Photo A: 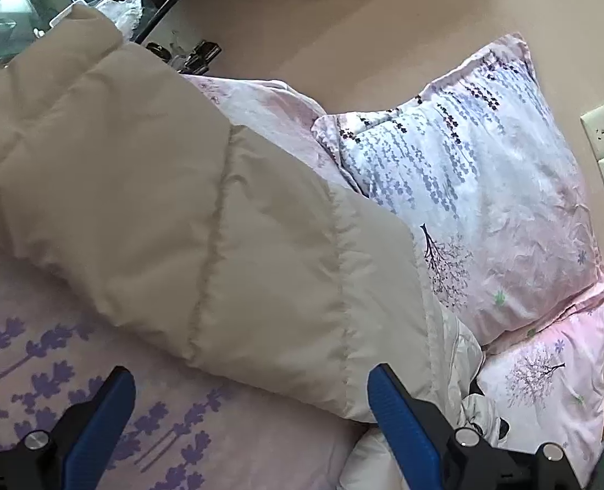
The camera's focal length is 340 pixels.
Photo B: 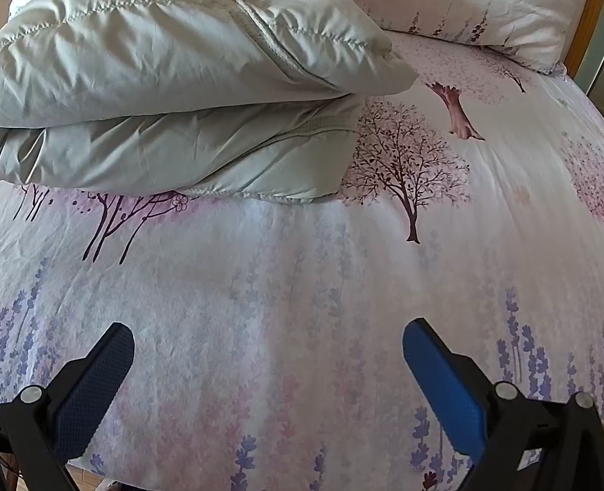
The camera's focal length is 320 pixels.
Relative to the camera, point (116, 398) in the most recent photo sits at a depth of 13 centimetres.
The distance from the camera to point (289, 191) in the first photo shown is 22 centimetres.
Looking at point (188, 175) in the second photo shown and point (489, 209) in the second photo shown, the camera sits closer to point (188, 175) in the second photo shown.
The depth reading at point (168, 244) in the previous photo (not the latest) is 13 centimetres.
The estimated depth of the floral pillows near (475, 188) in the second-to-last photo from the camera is 43 centimetres.
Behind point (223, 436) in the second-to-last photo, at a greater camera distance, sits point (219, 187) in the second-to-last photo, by 4 centimetres.
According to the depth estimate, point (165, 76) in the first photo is 16 centimetres from the camera.
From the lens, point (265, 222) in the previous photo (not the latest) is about 19 centimetres away.
